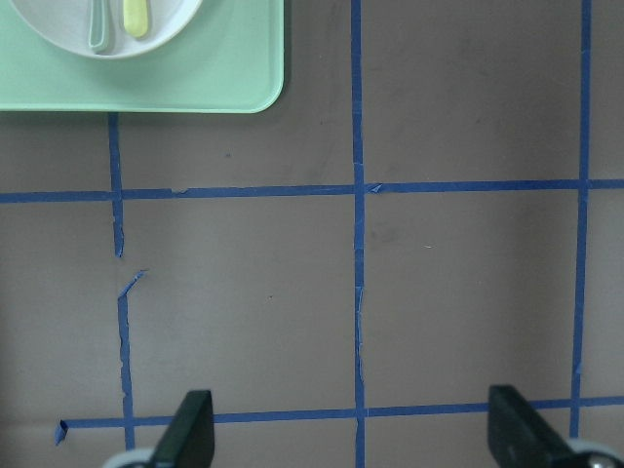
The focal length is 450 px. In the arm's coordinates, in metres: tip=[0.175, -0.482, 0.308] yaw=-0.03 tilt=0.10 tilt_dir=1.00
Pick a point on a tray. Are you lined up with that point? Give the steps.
Tray: pixel (221, 65)
Spot straight below the gripper: (313, 284)
Gap right in the image: about -0.087 m
Gap up in the image: about 0.222 m
Image right, in the arm's axes = (cos(yaw), sin(yaw)) = (cos(-0.03), sin(-0.03)) = (1.000, -0.030)
Image up, in the arm's axes = (-sin(yaw), cos(yaw)) = (0.030, 1.000)
Move = gap right * image right + gap up * image up = -0.087 * (1.000, -0.030) + 0.222 * (0.030, 1.000) = (-0.080, 0.225) m
New position = tip + move = (0.175, -0.482) + (-0.080, 0.225) = (0.095, -0.257) m
Length of the move = sqrt((-0.080)^2 + 0.225^2) = 0.239 m
Lined up (within 0.02 m)? 0.239 >= 0.02, so no
